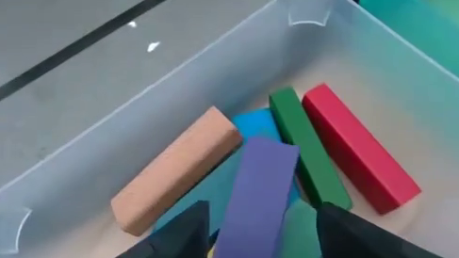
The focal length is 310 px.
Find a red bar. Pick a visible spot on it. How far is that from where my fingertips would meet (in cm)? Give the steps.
Where the fingertips would meet: at (263, 220), depth ≈ 11.0 cm
Red bar: at (382, 181), depth ≈ 14.7 cm
Ahead = object depth - fingertip depth = 14.7 - 11.0 = 3.7 cm
Right of the fingertips ≈ 6.1 cm
Down from the fingertips ≈ -1.2 cm
Distance = sqrt(ahead^2 + right^2 + down^2) = sqrt(3.7^2 + 6.1^2 + (-1.2)^2) = 7.2 cm
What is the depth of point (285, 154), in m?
0.141
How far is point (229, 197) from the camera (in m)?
0.149
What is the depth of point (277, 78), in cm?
18.6
